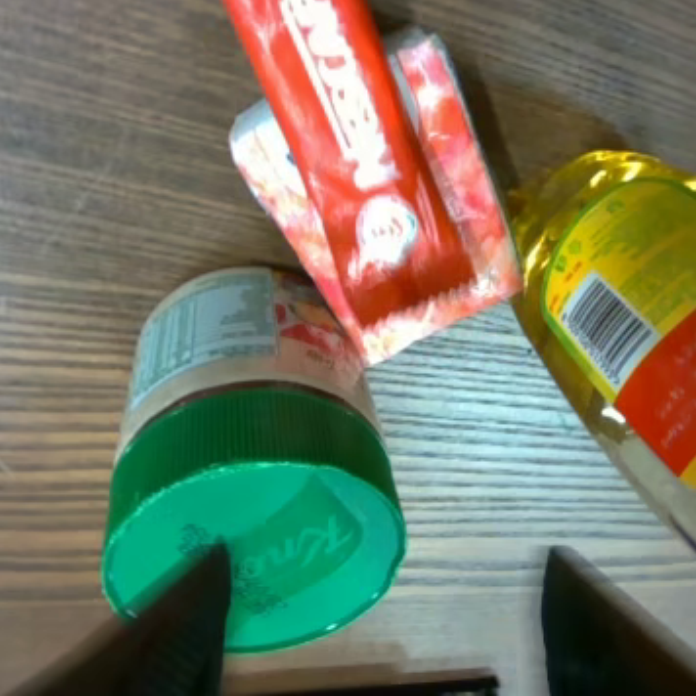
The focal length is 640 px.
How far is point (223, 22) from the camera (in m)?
0.151
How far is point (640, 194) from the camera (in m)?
0.159
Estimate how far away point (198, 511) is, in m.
0.124
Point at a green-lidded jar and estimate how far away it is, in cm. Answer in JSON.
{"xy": [255, 464], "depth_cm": 12.1}
